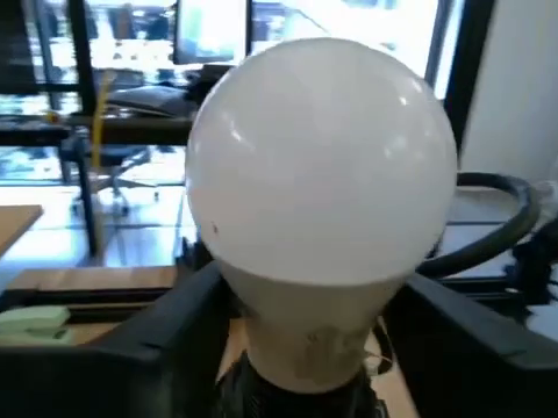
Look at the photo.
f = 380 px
Does pixel (269, 400) appear deeper in the image than pixel (359, 141)? (Y/N)
Y.

Less than 400 cm between the lens and pixel (28, 35)? (Y/N)
Y.

By what amount is pixel (140, 232) deeper than pixel (269, 389)?
217.8 cm.

Depth-wise, pixel (284, 94) or pixel (91, 368): which comes first?
Pixel (91, 368).

How far are pixel (359, 141) and pixel (269, 389) from each other?
7.2 cm.

